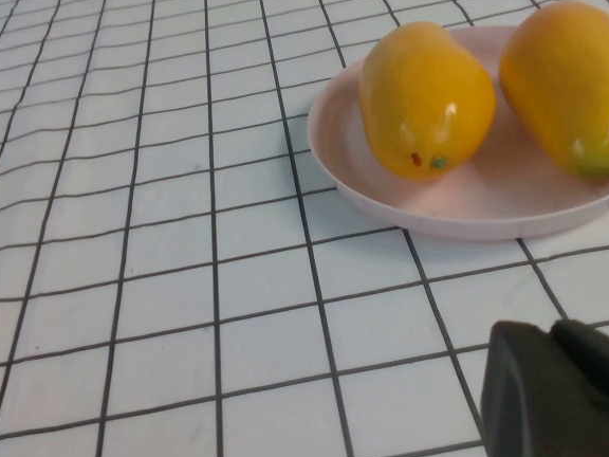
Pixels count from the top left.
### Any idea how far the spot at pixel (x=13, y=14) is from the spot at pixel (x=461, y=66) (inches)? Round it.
22

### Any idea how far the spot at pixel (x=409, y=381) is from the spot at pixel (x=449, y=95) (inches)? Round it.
5

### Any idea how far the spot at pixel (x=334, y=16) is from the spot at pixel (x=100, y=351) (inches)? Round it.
14

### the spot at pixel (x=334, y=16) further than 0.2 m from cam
yes

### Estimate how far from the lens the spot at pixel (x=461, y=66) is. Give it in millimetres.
315

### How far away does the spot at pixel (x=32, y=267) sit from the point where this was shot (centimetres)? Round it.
36

